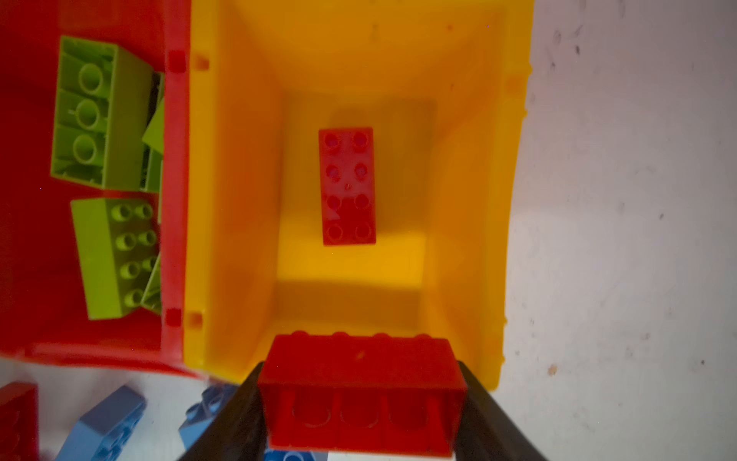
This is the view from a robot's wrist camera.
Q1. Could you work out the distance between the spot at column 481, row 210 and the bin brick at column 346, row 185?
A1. About 0.07 metres.

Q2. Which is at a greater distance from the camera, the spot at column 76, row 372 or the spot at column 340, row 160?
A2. The spot at column 76, row 372.

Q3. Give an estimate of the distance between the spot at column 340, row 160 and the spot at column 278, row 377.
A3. About 0.10 metres.

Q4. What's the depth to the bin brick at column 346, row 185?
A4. About 0.14 metres.

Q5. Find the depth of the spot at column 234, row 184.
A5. About 0.11 metres.

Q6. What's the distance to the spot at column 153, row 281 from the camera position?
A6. About 0.16 metres.

